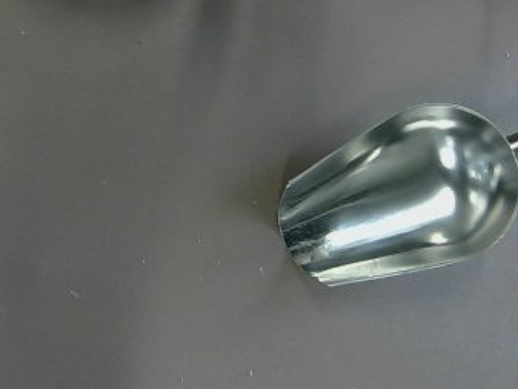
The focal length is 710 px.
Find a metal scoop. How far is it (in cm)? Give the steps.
Position in the image: (418, 194)
Opposite edges: (434, 104), (504, 231)
Size in the image = √((504 - 434)² + (231 - 104)²) = 145 px
Actual size ≈ 8.6 cm
Distance from the camera = focal length · actual size / size in the image = 710 · 8.6 / 145 = 42.1 cm
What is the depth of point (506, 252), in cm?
46.8
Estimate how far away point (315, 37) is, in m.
0.489
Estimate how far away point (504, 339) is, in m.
0.457
